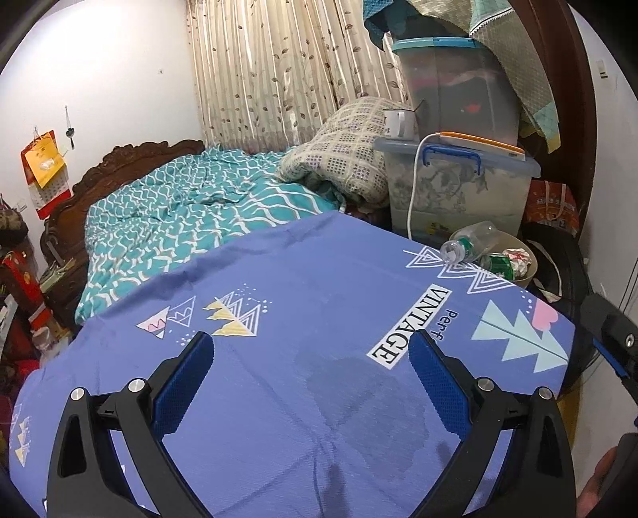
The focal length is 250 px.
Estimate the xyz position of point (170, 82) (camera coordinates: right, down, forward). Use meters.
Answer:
(-1.362, -1.773, 1.537)

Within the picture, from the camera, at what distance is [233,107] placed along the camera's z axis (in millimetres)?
1660

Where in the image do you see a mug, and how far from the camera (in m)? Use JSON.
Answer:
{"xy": [396, 121], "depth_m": 0.520}

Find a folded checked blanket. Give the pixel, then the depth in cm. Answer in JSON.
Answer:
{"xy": [342, 158], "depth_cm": 69.1}

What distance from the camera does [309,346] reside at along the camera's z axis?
30.4 cm

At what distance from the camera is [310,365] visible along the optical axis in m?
0.28

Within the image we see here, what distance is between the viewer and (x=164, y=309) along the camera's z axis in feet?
1.43

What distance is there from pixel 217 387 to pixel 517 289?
1.525ft

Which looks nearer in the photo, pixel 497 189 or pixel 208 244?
pixel 497 189

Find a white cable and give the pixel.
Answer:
[414, 175]

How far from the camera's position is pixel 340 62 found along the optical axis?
100.6 centimetres

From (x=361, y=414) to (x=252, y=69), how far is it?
2.02 metres

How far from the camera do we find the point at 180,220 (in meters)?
0.94

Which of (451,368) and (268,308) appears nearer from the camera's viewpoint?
(451,368)

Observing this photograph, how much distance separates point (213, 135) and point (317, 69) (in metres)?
1.37

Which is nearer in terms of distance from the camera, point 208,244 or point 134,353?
point 134,353

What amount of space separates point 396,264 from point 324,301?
150 millimetres

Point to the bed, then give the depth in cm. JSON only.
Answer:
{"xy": [191, 215], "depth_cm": 94.8}

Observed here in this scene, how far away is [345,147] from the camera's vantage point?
70.7cm

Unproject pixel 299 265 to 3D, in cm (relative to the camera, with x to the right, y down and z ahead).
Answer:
(-2.6, -0.3, 47.3)

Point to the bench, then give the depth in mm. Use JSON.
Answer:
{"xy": [287, 279], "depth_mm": 443}

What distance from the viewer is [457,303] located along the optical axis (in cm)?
31.2
